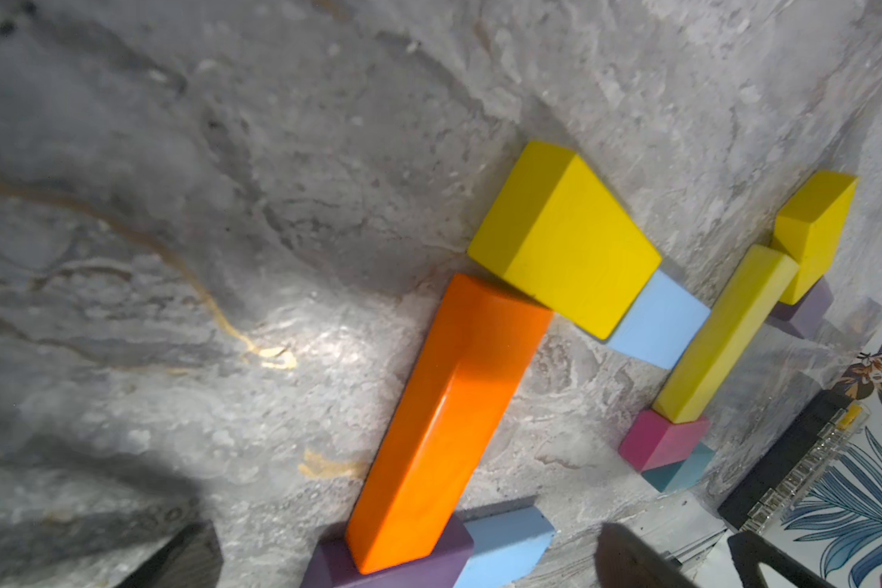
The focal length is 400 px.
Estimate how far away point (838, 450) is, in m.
0.468
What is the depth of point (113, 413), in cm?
7.7
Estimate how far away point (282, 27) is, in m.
0.063
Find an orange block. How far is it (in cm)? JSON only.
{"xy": [447, 417], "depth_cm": 10.9}
